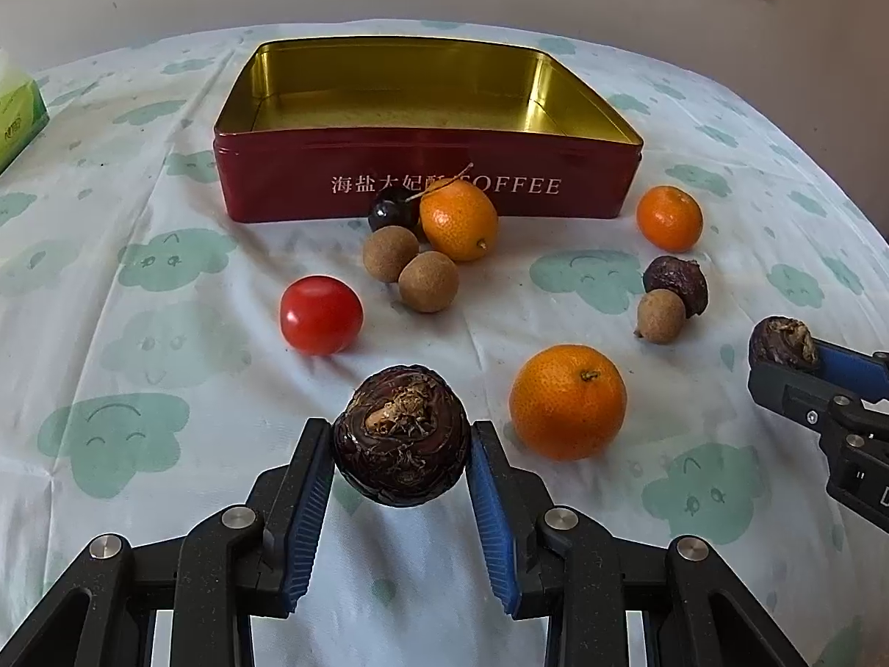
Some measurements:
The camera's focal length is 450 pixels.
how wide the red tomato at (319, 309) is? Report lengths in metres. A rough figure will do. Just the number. 0.03
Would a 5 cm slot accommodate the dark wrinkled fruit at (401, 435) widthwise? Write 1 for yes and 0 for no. 1
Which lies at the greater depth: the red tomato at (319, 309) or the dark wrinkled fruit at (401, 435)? red tomato
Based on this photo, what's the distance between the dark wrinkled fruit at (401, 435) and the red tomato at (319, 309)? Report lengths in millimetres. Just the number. 69
